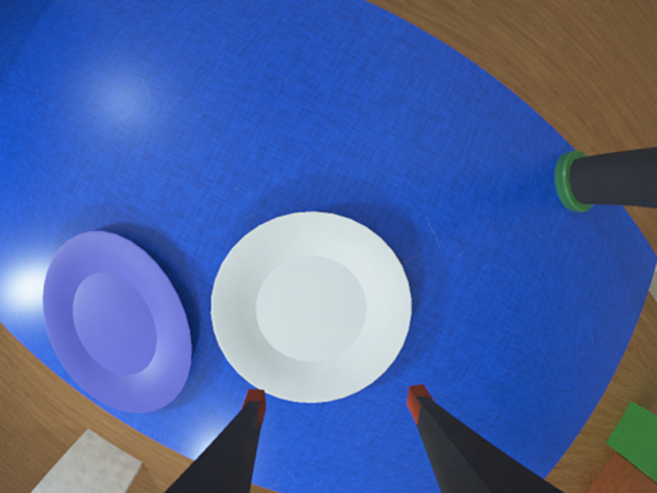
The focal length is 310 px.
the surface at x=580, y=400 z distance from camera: 39.4 cm.
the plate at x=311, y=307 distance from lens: 32.8 cm.
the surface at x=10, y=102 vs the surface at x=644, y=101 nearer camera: The surface at x=10, y=102.
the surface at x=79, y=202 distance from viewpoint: 29.6 cm.
